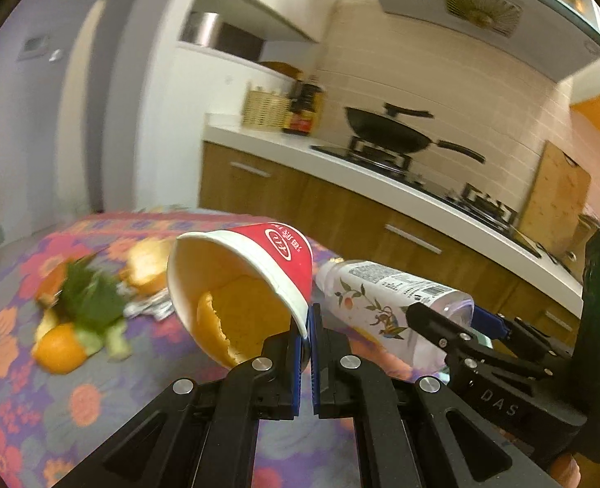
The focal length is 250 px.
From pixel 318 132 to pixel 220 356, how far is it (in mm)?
1171

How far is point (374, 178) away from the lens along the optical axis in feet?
1.736

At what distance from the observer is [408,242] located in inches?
21.55

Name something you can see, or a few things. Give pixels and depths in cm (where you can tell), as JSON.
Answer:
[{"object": "floral tablecloth", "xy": [28, 390]}, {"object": "paper cup", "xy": [242, 291], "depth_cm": 13.5}]

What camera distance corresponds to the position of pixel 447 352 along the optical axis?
0.375 feet

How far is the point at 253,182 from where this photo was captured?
2.308 ft

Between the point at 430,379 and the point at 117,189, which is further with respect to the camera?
the point at 117,189

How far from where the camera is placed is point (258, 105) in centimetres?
77.9

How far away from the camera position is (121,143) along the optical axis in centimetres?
58.1

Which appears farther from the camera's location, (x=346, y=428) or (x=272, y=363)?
(x=346, y=428)

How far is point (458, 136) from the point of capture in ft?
2.746

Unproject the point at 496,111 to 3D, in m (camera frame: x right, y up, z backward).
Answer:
(0.811, 0.562, -0.703)

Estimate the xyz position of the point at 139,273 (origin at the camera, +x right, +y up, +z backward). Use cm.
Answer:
(-15.3, -2.6, -20.5)

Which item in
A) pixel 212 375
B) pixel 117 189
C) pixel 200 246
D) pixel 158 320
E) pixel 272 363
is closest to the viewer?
pixel 272 363

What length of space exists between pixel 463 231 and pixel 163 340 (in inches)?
21.92

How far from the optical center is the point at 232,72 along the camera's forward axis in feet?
2.227

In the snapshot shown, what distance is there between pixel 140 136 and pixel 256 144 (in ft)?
1.065

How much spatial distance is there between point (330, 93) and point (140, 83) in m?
0.850
